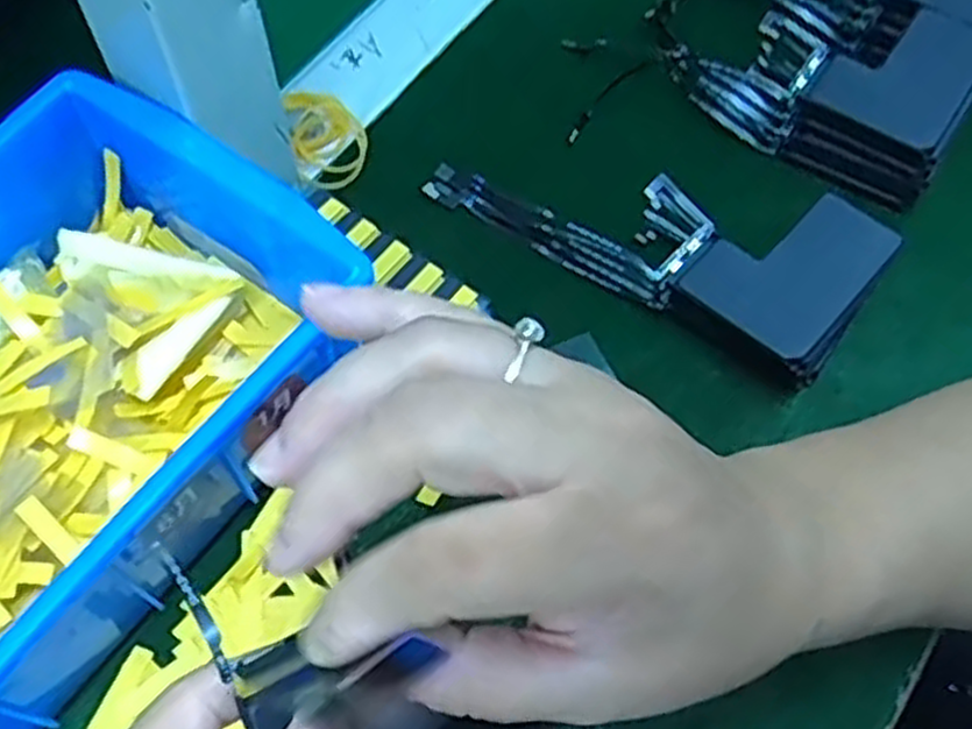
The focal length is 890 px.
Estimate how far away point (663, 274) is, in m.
0.342
